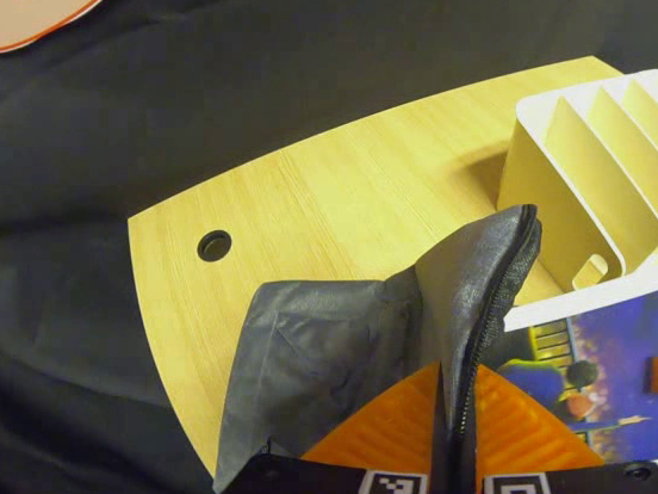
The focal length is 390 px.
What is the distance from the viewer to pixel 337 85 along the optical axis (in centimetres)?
55.1

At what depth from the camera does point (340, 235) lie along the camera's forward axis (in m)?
0.527

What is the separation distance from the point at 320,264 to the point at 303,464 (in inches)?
16.96

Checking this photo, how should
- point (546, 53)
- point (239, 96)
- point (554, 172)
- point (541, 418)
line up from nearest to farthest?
point (541, 418) < point (554, 172) < point (239, 96) < point (546, 53)

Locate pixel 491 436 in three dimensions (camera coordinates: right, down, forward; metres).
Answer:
(0.041, 0.062, 0.088)

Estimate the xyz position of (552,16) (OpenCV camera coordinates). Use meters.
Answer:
(0.382, -0.502, 0.501)

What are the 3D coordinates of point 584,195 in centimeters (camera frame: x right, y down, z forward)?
(31.5, -7.3, 39.3)

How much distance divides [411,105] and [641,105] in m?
0.411

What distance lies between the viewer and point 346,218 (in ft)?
1.780

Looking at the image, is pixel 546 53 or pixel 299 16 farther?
pixel 546 53

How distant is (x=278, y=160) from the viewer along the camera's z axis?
0.632 m

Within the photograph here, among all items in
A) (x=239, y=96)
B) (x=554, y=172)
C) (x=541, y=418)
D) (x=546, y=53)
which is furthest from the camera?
(x=546, y=53)

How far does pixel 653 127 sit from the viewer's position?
367 mm

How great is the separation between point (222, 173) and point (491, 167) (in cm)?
45.3

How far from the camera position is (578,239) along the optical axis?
1.148ft

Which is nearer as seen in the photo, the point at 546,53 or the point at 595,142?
the point at 595,142

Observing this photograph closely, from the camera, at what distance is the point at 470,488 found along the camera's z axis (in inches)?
2.72

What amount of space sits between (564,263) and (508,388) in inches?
14.29

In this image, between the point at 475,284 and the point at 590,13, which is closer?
the point at 475,284

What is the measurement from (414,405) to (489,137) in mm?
601

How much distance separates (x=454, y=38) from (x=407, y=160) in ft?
0.829

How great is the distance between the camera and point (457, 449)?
0.285ft

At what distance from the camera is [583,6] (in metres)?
0.485
